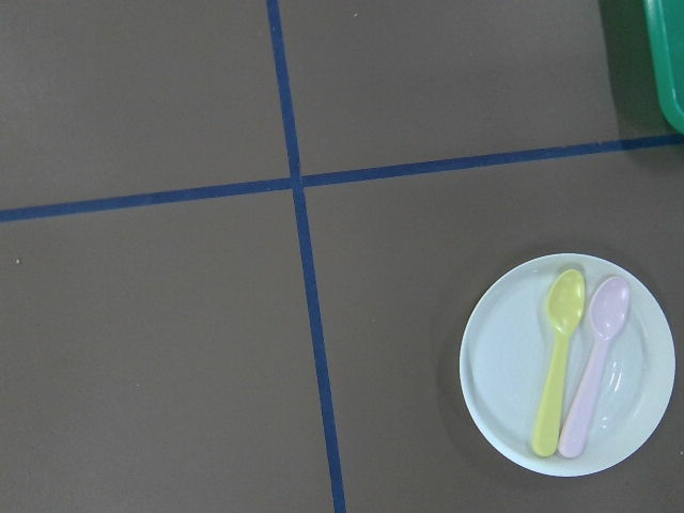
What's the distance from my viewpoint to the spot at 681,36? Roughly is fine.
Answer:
The spot at 681,36 sits about 436mm away.
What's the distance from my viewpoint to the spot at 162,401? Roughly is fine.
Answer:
The spot at 162,401 sits about 410mm away.
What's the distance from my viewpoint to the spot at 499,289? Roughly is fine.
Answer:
The spot at 499,289 sits about 418mm away.
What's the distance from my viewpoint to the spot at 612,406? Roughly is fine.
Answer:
The spot at 612,406 sits about 433mm away.
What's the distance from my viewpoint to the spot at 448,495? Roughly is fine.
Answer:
The spot at 448,495 sits about 425mm away.
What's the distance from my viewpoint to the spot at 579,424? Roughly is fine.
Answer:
The spot at 579,424 sits about 425mm away.
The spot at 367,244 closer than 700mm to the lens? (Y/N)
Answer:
Y
